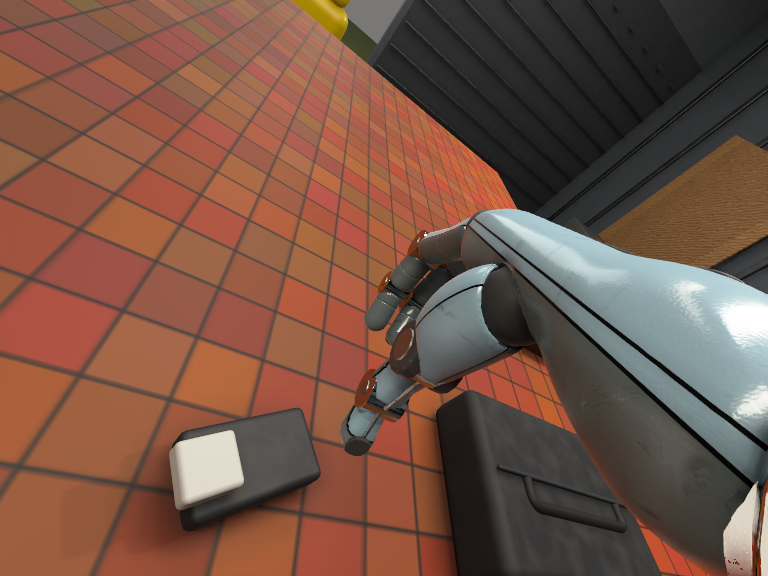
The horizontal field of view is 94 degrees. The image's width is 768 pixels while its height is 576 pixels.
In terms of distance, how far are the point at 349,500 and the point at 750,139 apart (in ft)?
16.955

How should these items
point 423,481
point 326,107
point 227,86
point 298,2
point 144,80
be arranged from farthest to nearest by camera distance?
point 298,2
point 326,107
point 227,86
point 144,80
point 423,481

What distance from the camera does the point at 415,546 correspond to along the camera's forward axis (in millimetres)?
433

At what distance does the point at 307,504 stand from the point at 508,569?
0.230 meters

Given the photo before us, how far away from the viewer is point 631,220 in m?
4.130

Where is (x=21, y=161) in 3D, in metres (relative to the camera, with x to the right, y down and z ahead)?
(-0.422, -0.147, 0.419)

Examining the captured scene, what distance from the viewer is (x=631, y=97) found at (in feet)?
14.889

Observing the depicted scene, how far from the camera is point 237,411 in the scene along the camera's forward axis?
0.399 metres

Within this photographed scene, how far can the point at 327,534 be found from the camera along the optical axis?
1.246 ft

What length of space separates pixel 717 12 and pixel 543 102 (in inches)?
74.22

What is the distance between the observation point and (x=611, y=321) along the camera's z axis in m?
0.064

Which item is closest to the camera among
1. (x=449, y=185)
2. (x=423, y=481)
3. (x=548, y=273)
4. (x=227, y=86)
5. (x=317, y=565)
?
(x=548, y=273)

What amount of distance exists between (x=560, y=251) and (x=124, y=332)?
42.9 centimetres

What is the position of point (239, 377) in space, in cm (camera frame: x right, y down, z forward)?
(-17.0, 10.5, 42.4)

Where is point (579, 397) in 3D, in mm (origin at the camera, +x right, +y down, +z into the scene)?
(36, 20, 67)

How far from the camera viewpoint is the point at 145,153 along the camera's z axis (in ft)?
1.793

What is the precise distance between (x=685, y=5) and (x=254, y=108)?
5.407 metres

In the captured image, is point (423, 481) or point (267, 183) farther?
point (267, 183)

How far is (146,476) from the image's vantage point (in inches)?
12.46

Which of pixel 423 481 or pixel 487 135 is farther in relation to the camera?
pixel 487 135

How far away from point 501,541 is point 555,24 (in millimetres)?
5124

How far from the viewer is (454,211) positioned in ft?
4.296

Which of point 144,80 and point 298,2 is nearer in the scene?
point 144,80
